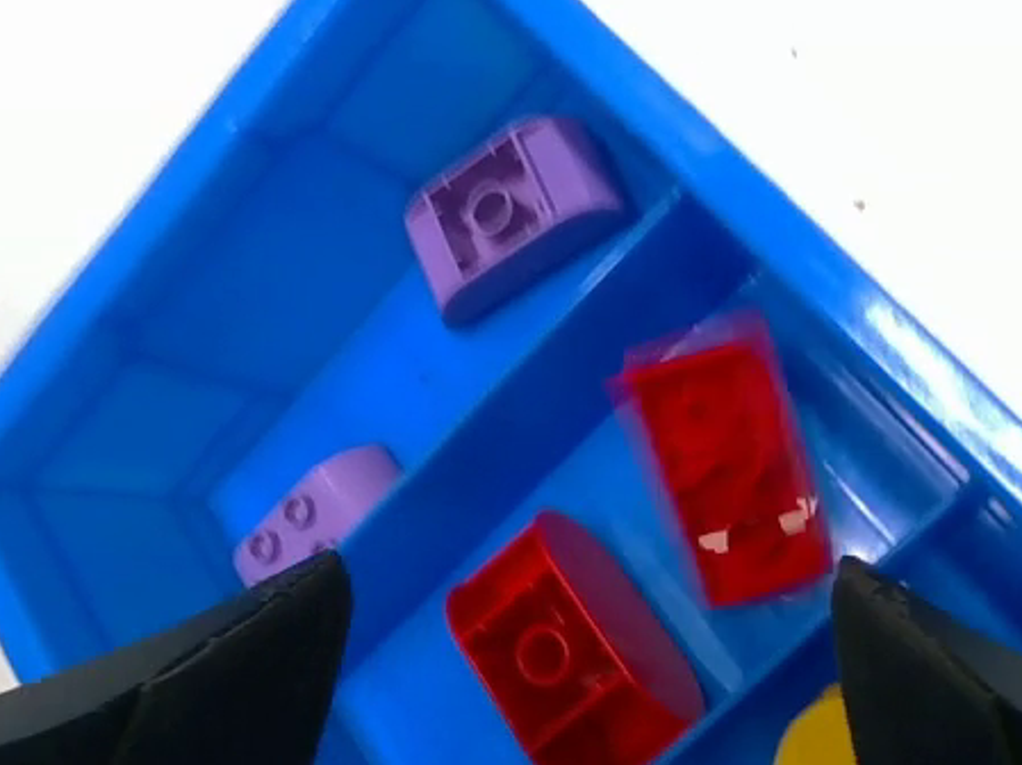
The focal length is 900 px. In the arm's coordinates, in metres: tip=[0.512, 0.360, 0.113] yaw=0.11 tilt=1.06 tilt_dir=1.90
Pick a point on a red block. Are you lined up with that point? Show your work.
Red block: at (586, 675)
Spot straight below the gripper: (697, 583)
Offset right in the picture ≈ -0.021 m
Offset up in the picture ≈ -0.020 m
Picture right, in the arm's axes = (cos(yaw), sin(yaw)) = (cos(0.11), sin(0.11)) = (0.994, 0.110)
Picture up, in the arm's axes = (-sin(yaw), cos(yaw)) = (-0.110, 0.994)
Move = offset right * picture right + offset up * picture up = -0.021 * (0.994, 0.110) + (-0.020) * (-0.110, 0.994) = (-0.019, -0.022) m
Goal = tip + move = (0.512, 0.360) + (-0.019, -0.022) = (0.493, 0.338) m
Distance to move = sqrt((-0.019)^2 + (-0.022)^2) = 0.029 m
Lined up (within 0.02 m)? 0.029 >= 0.02, so no
